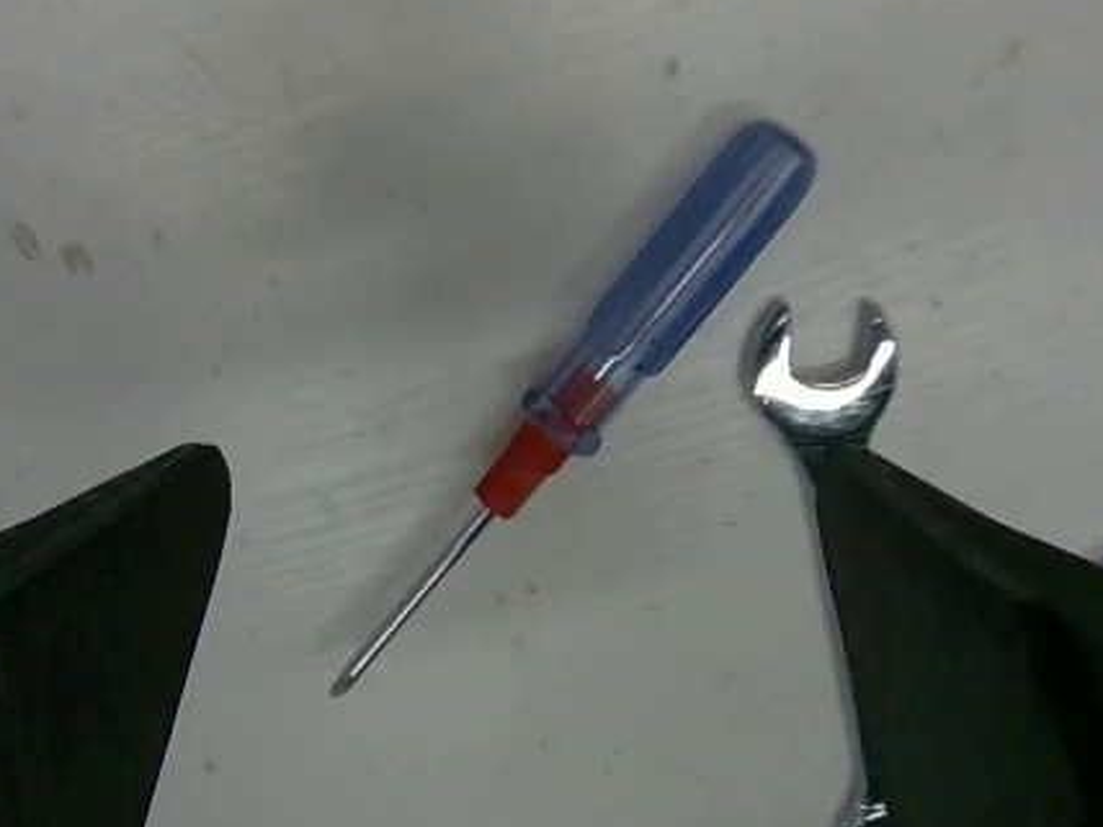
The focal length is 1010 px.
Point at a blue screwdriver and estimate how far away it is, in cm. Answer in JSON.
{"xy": [753, 181], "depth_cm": 19.4}
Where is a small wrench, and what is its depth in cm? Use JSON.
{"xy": [823, 408], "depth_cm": 22.1}
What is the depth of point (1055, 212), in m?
0.211
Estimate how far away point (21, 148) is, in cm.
19.2
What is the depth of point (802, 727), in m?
0.249
